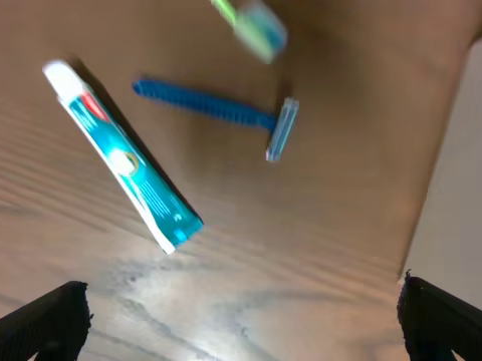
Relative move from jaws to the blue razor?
0.012 metres to the left, 0.015 metres up, 0.165 metres forward.
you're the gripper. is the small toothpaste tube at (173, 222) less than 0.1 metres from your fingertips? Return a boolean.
False
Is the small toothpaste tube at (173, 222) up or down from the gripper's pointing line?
Down.
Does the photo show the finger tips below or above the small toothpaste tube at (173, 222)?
Below.
